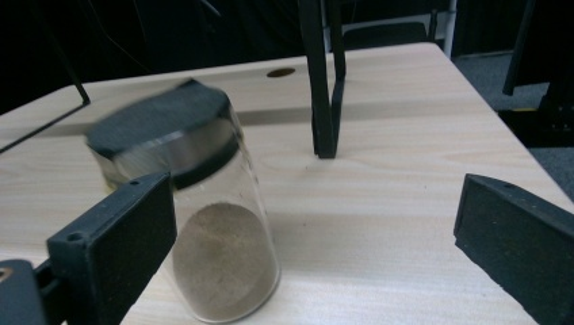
Operator: Which has the larger distance to the camera, the jar @ (203, 224) or the spot at pixel (465, 165)?
Robot: the spot at pixel (465, 165)
Operator: What's the straight distance from the jar @ (203, 224) over to the spot at pixel (410, 146)? A rough figure will do.
Robot: About 20 cm, straight-line.
Operator: Compute the norm of the vector from the spot at pixel (536, 308) to the spot at pixel (257, 127). A rough figure will do.
Robot: Roughly 29 cm.
Operator: the depth at the spot at pixel (536, 308)? A rough figure will do.
Robot: Around 7 cm.
Operator: Determine the additional camera distance of the spot at pixel (257, 127) over the spot at pixel (410, 146). A rough figure will do.
Robot: 8 cm, approximately.
